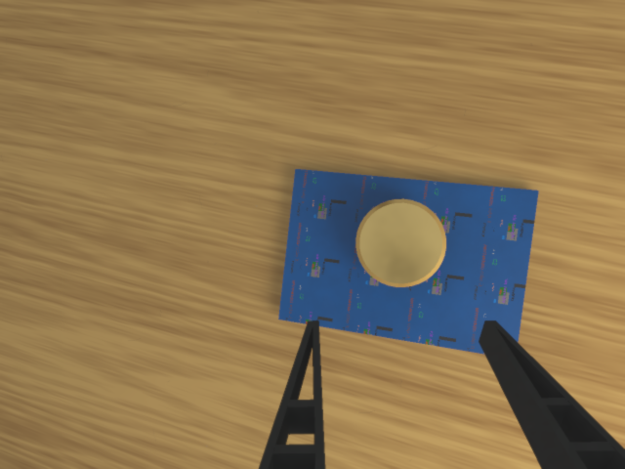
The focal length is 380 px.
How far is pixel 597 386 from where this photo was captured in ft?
1.230

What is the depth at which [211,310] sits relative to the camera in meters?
0.453

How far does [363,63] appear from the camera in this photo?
414mm

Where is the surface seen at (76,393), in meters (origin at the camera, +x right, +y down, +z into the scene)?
(-0.303, 0.204, 0.491)

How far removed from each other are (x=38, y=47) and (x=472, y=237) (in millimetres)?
581

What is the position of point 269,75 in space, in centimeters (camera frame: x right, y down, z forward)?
(-4.9, -18.1, 43.5)

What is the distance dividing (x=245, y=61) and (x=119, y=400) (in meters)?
0.441

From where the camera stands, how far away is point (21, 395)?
0.508m

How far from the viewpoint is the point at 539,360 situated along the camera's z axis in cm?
38.5

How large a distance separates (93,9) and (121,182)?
0.721 feet

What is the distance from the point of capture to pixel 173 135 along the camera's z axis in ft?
1.506

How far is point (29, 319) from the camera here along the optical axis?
0.504m

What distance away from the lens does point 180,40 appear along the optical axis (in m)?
0.455

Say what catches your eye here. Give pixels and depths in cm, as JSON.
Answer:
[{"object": "can", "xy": [400, 242], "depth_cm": 36.3}, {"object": "book", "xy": [432, 306], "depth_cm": 39.2}]

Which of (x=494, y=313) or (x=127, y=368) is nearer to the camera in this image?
(x=494, y=313)

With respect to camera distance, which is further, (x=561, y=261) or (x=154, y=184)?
(x=154, y=184)

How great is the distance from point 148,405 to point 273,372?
0.169 meters
